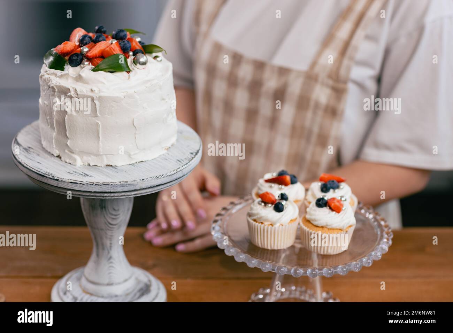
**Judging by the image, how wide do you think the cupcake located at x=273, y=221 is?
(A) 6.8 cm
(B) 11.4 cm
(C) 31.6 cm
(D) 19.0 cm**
(A)

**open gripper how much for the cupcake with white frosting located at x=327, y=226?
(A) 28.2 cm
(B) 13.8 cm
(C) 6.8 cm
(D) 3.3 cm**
(C)

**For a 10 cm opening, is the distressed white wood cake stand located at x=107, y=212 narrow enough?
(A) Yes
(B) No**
(B)

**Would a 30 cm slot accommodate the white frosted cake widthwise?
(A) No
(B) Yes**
(B)

